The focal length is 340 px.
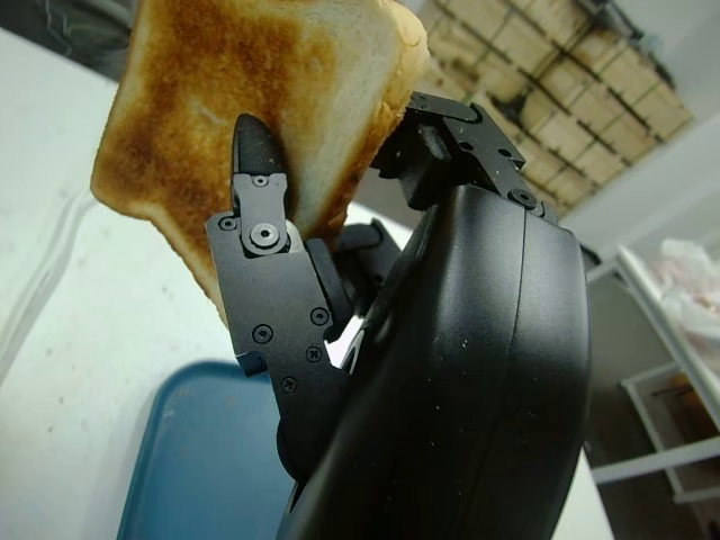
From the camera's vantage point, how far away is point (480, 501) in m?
0.049

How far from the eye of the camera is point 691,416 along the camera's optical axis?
2153 mm

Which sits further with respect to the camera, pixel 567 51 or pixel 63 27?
pixel 567 51

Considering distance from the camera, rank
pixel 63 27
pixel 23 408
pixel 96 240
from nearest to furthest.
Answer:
1. pixel 23 408
2. pixel 96 240
3. pixel 63 27

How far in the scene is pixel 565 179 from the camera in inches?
137.72

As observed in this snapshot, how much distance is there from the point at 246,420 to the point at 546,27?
3.832 m

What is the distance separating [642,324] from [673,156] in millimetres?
1614

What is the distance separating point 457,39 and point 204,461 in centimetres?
375.1

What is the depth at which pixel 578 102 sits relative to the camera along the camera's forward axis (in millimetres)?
3072

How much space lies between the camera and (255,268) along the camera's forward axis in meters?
0.075

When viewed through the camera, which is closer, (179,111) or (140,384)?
(179,111)

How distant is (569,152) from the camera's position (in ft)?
10.943

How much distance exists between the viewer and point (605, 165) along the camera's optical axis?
331.0cm

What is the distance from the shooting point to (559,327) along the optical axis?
6.2 cm

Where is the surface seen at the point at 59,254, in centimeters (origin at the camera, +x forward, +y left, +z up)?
(23.9, 20.7, 0.7)

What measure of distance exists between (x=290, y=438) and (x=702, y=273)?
1.788 meters

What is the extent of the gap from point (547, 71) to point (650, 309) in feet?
9.054

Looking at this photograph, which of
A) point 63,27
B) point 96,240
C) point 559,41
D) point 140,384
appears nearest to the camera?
point 140,384

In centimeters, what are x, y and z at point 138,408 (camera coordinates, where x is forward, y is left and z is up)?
(21.1, 13.1, -9.1)

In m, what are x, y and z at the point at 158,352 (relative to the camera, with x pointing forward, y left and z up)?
(0.236, 0.133, -0.062)

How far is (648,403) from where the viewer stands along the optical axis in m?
2.228

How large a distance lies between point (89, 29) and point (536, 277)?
2568mm
